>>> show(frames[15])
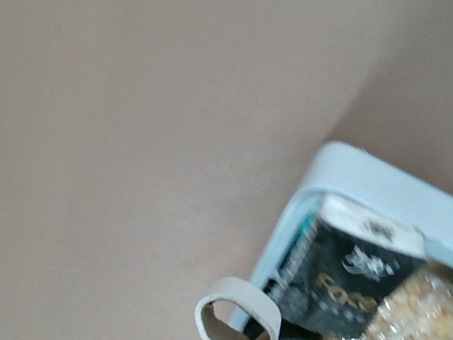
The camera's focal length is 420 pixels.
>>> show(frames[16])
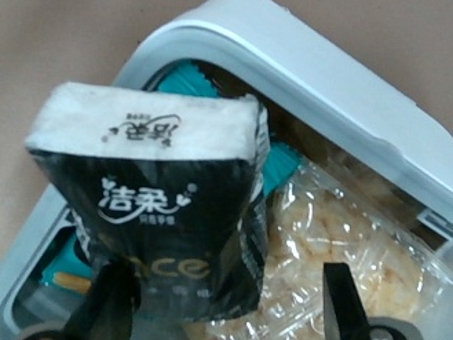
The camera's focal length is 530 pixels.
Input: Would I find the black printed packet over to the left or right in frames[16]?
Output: left
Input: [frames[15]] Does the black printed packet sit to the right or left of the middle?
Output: right
